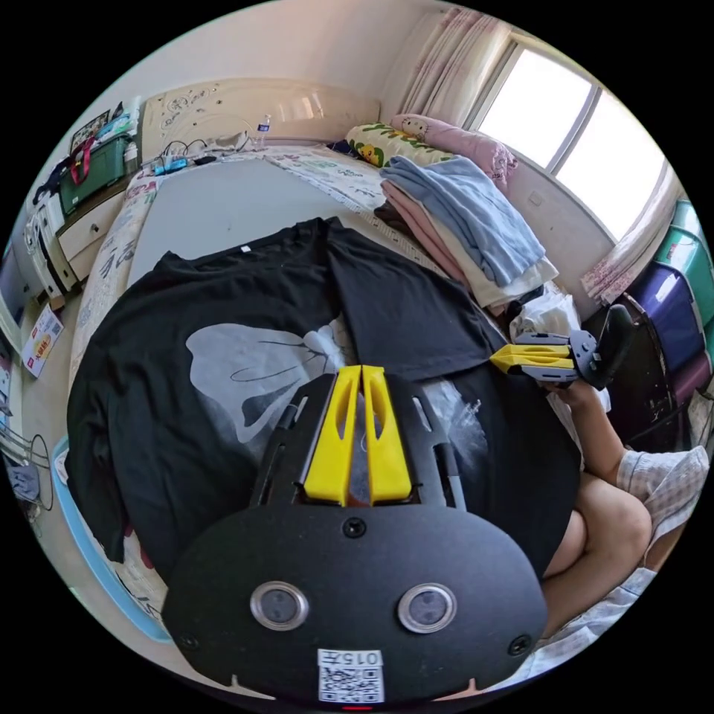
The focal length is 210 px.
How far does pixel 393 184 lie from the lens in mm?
404

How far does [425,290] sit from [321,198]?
0.428 m

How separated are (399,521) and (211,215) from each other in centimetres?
58.5

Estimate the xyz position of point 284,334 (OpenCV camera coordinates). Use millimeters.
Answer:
(-80, -30, 213)

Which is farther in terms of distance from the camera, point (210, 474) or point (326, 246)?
point (326, 246)

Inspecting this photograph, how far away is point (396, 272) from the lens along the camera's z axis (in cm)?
31.6

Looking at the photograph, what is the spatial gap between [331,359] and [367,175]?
3.554 feet

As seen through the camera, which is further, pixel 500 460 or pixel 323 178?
pixel 323 178

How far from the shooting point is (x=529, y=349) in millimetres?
265

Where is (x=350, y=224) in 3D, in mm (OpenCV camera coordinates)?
(-19, -308, 408)

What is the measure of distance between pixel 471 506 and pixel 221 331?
32.6cm

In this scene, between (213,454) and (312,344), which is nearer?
(213,454)

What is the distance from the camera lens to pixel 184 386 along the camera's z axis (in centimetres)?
15.5

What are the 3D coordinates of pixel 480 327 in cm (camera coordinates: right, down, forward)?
(20.3, -5.9, 31.3)

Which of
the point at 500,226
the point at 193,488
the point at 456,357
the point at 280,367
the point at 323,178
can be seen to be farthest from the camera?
the point at 323,178

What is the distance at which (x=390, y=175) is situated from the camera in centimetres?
39.5

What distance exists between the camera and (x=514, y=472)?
0.204 metres

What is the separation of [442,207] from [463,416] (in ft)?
1.438

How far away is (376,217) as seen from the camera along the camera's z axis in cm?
47.2

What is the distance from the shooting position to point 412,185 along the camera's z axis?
381 mm

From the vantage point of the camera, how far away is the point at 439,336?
0.275 metres

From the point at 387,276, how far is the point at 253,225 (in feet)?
0.953

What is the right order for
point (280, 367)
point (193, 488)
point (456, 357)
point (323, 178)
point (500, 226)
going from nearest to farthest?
1. point (193, 488)
2. point (280, 367)
3. point (456, 357)
4. point (500, 226)
5. point (323, 178)
